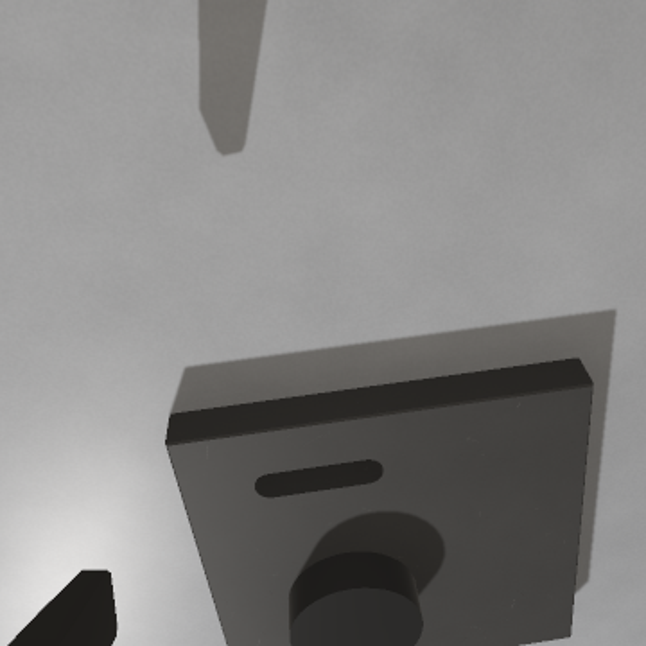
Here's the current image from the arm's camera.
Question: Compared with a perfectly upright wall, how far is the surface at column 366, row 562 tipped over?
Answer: Around 0 deg

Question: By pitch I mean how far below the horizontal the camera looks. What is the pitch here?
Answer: Around 57 deg

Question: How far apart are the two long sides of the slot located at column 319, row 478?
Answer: Around 0.3 inches

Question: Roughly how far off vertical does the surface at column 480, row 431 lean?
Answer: Around 90 deg

